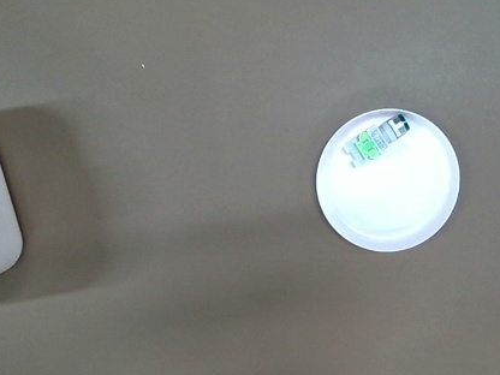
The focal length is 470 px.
In the real world, how wide is the white plate located at (396, 216) in m? Answer in a sentence. -> The true width of the white plate located at (396, 216) is 0.185 meters.
Work out how far the green switch located at (374, 144) is from the camera's viewpoint. Measure in m. Answer in a sentence. -> From where the picture was taken, the green switch located at (374, 144) is about 0.578 meters away.
What is the direct line distance between the white plate located at (396, 216) and the green switch located at (374, 144) in m? Answer in a sentence. -> Going straight from the white plate located at (396, 216) to the green switch located at (374, 144) covers 0.103 meters.
